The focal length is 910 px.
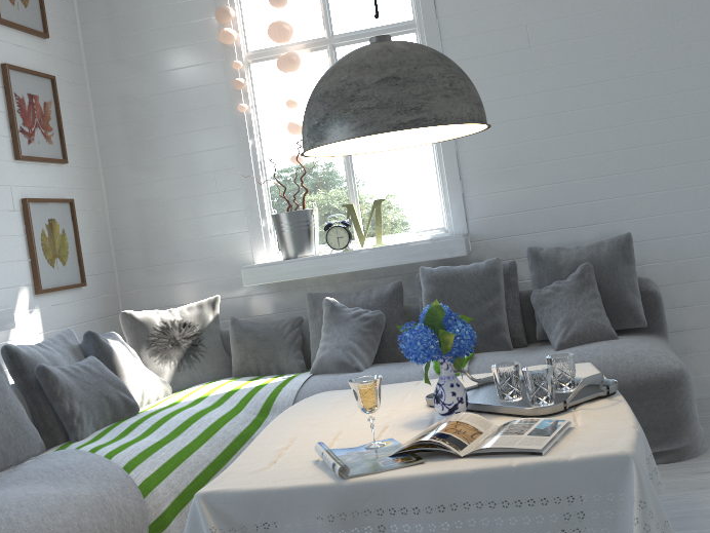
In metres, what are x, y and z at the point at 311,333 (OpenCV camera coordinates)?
(-0.27, 0.42, 5.74)

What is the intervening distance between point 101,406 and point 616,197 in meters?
3.34

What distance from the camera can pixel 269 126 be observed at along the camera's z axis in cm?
627

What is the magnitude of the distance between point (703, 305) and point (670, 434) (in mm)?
1532

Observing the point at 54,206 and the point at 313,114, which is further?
the point at 54,206

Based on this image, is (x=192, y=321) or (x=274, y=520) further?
(x=192, y=321)

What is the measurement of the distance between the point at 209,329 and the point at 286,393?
1079mm

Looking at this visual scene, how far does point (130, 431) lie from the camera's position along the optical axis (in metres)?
4.40

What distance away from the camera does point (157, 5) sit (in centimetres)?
631

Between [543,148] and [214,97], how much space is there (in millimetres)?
2259

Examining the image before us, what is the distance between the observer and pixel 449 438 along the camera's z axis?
94.4 inches

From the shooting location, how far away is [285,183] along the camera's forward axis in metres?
6.27

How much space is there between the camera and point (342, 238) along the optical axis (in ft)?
19.3

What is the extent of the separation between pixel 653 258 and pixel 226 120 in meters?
2.98

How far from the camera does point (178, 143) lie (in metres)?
6.34

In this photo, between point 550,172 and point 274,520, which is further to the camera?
point 550,172

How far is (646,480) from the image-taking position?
83.1 inches

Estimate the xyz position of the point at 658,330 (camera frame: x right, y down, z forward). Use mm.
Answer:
(1782, 373, 5326)

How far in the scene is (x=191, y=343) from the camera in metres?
5.79

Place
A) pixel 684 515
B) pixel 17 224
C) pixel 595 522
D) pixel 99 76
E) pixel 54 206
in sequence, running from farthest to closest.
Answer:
1. pixel 99 76
2. pixel 54 206
3. pixel 17 224
4. pixel 684 515
5. pixel 595 522

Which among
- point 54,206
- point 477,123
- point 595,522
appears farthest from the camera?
point 54,206

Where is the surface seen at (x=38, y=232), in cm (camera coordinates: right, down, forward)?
(-192, -21, 556)

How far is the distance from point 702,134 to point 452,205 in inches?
63.6
